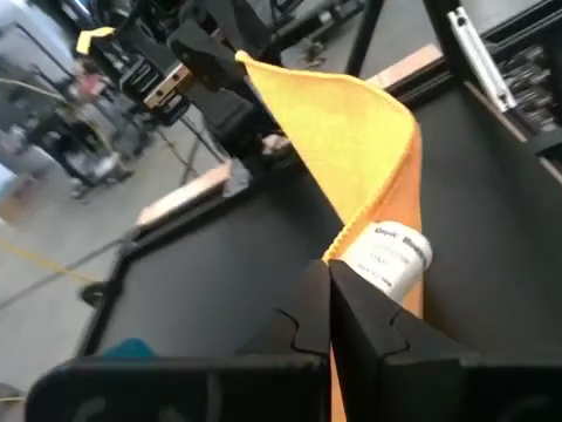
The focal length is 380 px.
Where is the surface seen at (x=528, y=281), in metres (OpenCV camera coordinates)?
(0.220, 0.063, 0.325)

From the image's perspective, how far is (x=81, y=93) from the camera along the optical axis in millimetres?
4450

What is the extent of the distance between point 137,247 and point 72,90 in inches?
172.10

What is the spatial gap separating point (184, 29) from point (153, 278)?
0.493 metres

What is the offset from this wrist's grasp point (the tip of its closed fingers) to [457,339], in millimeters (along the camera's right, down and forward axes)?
(142, 93, 218)

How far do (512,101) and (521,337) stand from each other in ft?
1.022

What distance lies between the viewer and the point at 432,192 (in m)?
0.458

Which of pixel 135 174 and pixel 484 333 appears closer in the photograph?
pixel 484 333

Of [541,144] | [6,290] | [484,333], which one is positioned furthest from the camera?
[6,290]

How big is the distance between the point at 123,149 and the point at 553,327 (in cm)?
499.6

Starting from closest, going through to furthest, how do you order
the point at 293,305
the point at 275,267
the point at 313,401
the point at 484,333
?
the point at 313,401 < the point at 293,305 < the point at 484,333 < the point at 275,267

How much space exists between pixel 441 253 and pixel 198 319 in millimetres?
346

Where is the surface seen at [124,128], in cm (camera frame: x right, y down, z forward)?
(-195.6, -103.4, 480.5)

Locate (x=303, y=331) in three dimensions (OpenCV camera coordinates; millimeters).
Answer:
(4, 21, 65)

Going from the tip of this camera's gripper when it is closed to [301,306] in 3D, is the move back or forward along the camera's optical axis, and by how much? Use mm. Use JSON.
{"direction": "back", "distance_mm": 34}

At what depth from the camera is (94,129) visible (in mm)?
4627

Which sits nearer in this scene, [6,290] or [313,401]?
[313,401]

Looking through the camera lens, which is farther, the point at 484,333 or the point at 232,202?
the point at 232,202

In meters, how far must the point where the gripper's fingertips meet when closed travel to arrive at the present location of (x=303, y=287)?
0.025

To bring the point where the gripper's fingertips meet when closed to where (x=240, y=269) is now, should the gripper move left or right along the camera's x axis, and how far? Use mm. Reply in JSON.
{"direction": "left", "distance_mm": 74}

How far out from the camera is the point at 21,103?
4.045 meters

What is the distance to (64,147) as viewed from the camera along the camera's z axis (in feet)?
14.790

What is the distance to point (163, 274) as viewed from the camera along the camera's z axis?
690 millimetres

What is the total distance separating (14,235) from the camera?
5.191 m

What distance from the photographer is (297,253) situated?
20.56 inches

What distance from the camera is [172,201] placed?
2.879ft

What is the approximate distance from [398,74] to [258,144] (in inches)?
11.12
